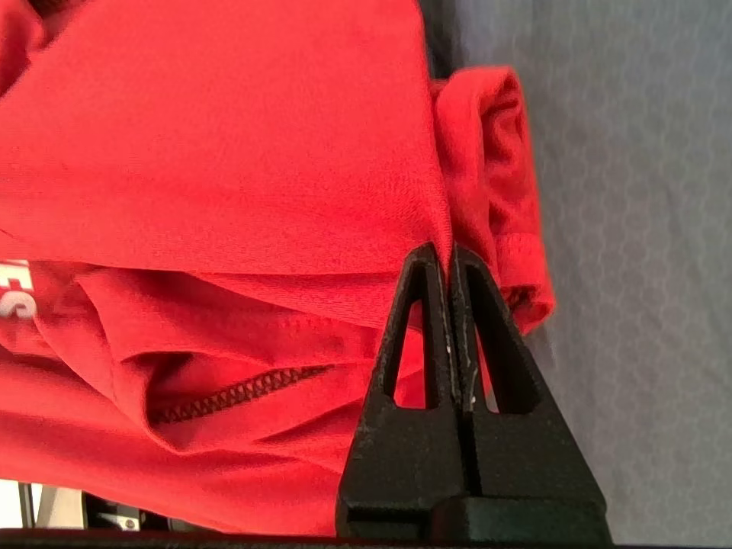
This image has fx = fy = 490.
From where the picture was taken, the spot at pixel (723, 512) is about 0.154 meters away.
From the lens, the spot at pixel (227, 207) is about 0.148 meters away.
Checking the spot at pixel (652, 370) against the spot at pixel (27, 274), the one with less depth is the spot at pixel (652, 370).
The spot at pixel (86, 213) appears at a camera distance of 0.157 meters.
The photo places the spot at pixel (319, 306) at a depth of 0.144 meters.
